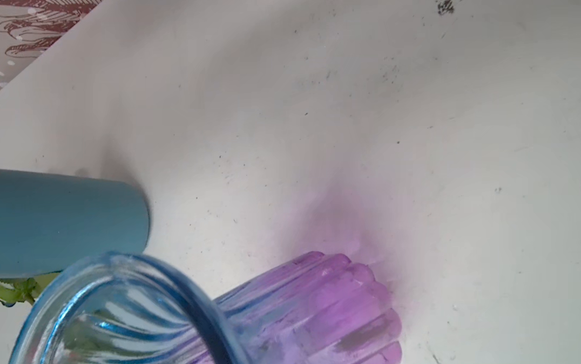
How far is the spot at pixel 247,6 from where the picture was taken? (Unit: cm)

About 38.1 cm.

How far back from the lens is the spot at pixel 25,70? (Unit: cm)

About 52.8 cm.

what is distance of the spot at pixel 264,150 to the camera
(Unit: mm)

About 351 mm.

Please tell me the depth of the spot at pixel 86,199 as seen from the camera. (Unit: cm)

About 32.2 cm.

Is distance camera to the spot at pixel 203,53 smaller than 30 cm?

Nope.

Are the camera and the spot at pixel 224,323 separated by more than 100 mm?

Nope.

